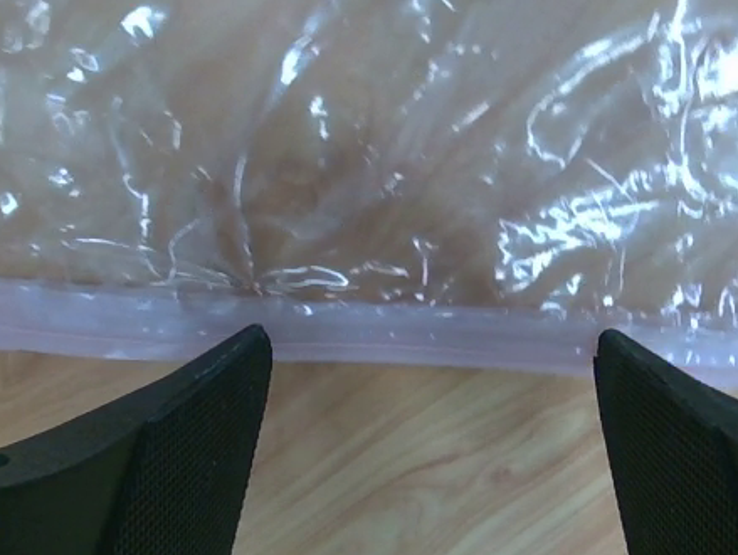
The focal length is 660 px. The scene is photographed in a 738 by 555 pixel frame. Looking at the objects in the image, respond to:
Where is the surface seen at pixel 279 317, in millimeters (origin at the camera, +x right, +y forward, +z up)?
(-21, 160, -9)

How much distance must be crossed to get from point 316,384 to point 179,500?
0.063 m

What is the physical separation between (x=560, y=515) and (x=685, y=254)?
0.075 metres

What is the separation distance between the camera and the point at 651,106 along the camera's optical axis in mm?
149

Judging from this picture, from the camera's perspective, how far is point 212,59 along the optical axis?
0.149 meters

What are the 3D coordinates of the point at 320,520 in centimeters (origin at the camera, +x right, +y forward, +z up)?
(-1.2, 17.0, -6.2)

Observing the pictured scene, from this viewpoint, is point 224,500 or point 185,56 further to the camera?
point 185,56

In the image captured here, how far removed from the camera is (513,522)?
0.557ft

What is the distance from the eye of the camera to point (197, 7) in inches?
5.78

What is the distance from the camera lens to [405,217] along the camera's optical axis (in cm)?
15.5

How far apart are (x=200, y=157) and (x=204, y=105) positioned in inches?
0.46

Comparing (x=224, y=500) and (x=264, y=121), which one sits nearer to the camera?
(x=224, y=500)

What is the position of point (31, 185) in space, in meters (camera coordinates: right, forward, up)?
(-0.076, 0.155, 0.021)

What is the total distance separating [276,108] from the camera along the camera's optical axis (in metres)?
0.151

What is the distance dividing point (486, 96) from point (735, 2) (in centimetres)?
6.3

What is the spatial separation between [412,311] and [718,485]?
0.286ft

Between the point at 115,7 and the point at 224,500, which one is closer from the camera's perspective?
the point at 224,500

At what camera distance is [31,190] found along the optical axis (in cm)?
15.5

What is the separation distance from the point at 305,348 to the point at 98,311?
0.160 feet

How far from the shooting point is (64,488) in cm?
7.2

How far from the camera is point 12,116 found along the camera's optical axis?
152mm
